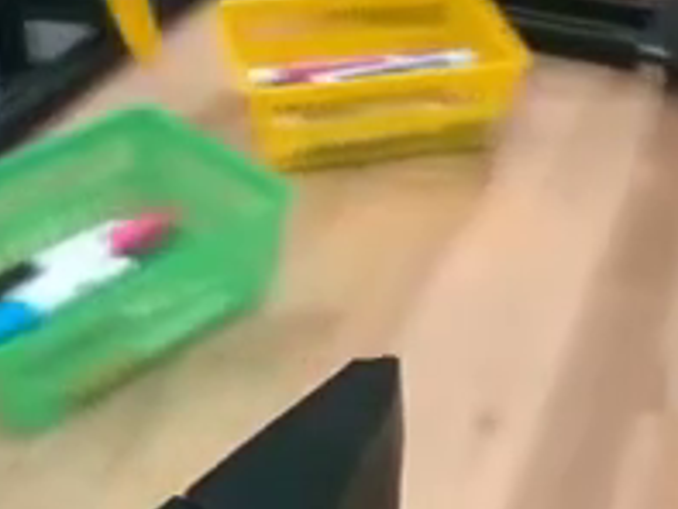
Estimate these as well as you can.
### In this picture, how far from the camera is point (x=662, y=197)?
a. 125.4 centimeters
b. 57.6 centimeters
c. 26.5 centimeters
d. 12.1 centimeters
b

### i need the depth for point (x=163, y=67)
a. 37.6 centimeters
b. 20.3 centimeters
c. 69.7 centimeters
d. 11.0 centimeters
c

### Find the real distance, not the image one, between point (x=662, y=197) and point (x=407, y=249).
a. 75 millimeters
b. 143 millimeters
b

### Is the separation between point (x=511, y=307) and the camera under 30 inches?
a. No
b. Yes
b

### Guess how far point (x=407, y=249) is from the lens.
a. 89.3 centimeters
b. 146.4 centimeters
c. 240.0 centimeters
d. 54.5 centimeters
d

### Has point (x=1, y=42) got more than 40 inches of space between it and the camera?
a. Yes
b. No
b

